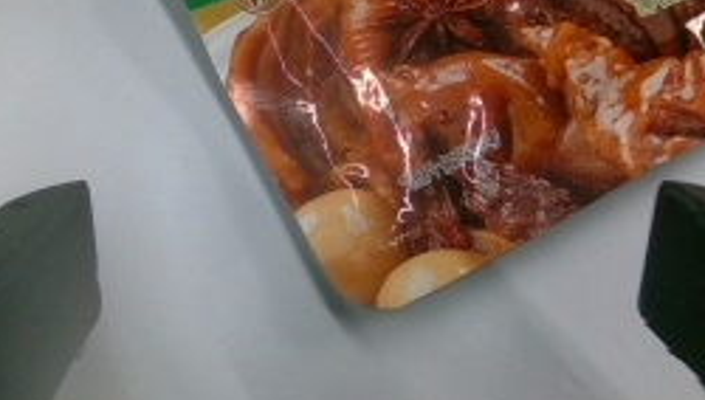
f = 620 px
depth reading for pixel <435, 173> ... 13.4 centimetres
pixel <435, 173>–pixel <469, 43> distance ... 3.6 centimetres
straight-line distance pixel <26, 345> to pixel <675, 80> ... 14.7 centimetres
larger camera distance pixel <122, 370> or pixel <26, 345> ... pixel <122, 370>
